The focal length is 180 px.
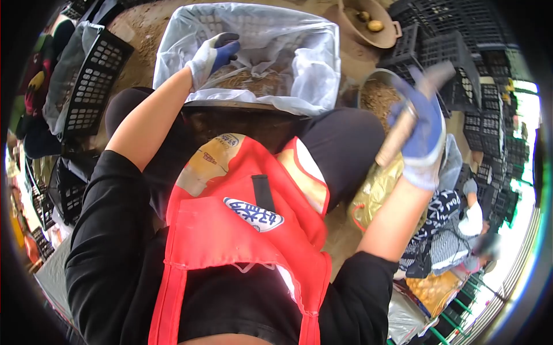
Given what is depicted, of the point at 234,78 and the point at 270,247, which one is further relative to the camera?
the point at 234,78

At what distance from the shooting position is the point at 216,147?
42.1 cm

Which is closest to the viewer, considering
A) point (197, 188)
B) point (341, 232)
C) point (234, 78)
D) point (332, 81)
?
point (197, 188)

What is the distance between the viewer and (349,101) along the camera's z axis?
0.752m

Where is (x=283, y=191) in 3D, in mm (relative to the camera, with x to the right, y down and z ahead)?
(15, 52, 391)

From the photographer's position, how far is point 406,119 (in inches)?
7.83

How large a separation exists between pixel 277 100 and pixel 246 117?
271 millimetres

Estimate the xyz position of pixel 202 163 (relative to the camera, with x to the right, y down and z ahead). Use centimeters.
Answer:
(-16.4, -1.0, 36.7)

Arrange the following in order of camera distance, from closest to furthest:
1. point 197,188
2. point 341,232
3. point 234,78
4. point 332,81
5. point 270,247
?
1. point 270,247
2. point 197,188
3. point 332,81
4. point 234,78
5. point 341,232

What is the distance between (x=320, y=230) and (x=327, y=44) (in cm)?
51.3

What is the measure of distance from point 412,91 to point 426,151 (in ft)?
0.287

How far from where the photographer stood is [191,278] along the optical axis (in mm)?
161

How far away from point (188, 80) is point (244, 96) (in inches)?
7.80

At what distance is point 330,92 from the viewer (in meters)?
0.436

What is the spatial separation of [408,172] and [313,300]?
215mm

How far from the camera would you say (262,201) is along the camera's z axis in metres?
0.322

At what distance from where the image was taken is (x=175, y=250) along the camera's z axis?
6.89 inches

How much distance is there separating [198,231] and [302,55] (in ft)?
1.770

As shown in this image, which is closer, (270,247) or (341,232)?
(270,247)

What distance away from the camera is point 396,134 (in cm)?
21.3

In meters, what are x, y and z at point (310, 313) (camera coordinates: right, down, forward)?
(0.037, 0.160, 0.142)

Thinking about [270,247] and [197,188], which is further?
[197,188]

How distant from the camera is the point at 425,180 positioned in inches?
7.15
